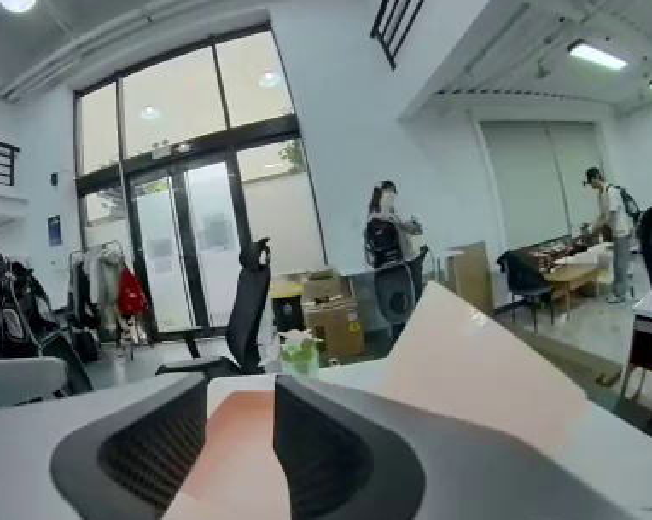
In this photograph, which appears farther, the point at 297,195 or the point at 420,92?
the point at 297,195

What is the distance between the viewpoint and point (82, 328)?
7.411 ft

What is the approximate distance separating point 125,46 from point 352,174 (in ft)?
12.225

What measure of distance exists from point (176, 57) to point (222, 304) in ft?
12.287

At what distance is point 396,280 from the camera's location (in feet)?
6.755

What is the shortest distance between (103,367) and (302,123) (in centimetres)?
373.4

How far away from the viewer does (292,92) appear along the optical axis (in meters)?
2.825

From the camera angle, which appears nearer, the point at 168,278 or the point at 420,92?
the point at 420,92

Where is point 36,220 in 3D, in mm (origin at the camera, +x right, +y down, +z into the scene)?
(-4119, -563, 2175)

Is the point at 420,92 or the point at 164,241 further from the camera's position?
the point at 164,241

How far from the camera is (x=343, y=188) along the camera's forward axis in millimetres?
2945

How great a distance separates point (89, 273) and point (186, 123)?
237.4cm

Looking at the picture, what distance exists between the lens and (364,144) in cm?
291.1

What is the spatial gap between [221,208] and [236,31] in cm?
274.2

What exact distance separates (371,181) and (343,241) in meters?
0.744

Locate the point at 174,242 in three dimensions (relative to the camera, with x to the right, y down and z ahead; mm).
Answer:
(-1896, -214, 2871)

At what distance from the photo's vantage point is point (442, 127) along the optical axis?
117.65 inches

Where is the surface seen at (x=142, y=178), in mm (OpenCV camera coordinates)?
(-2408, -1133, 2755)

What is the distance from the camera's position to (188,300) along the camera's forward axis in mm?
2917

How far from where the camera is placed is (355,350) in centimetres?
223.3

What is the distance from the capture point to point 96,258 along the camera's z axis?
222.5cm
